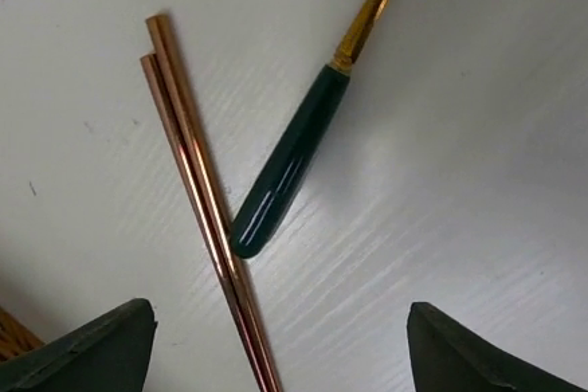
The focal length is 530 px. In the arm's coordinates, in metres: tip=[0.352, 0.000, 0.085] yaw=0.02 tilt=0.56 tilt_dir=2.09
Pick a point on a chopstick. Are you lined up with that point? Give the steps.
Chopstick: pixel (163, 65)
Spot straight below the gripper: (336, 229)
Offset right in the image ≈ -0.068 m
Offset up in the image ≈ 0.061 m
Image right, in the arm's axes = (cos(yaw), sin(yaw)) = (cos(0.02), sin(0.02)) = (1.000, 0.020)
Image up, in the arm's axes = (-sin(yaw), cos(yaw)) = (-0.020, 1.000)
Move = offset right × image right + offset up × image up = -0.068 × (1.000, 0.020) + 0.061 × (-0.020, 1.000) = (-0.069, 0.060) m
New position = tip + move = (0.352, 0.000) + (-0.069, 0.060) = (0.283, 0.060) m
Length of the move = √((-0.069)² + 0.060²) = 0.091 m
Lined up (within 0.02 m)? 0.091 ≥ 0.02, so no
